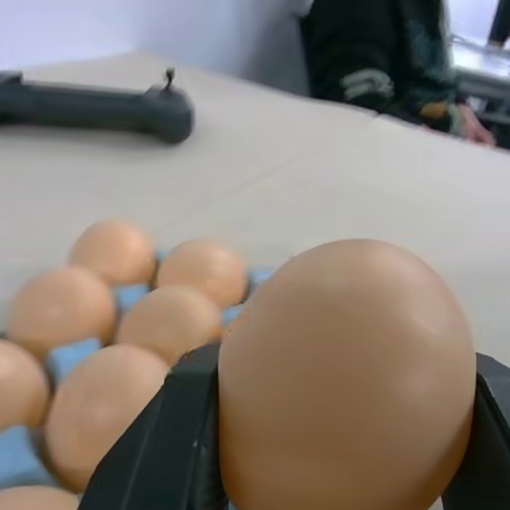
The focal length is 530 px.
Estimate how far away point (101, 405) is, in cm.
15.7
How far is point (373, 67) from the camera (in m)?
1.001
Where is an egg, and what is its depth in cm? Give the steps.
Location: (349, 362)
Edges: (220, 401), (473, 396)
Span in pixels = sqrt((473 - 220)^2 + (401 - 396)^2) = 253 px
Actual span: about 3.8 cm
Depth = focal length * actual span / span in pixels = 530 * 3.8 / 253 = 8.0 cm
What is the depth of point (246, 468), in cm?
7.7
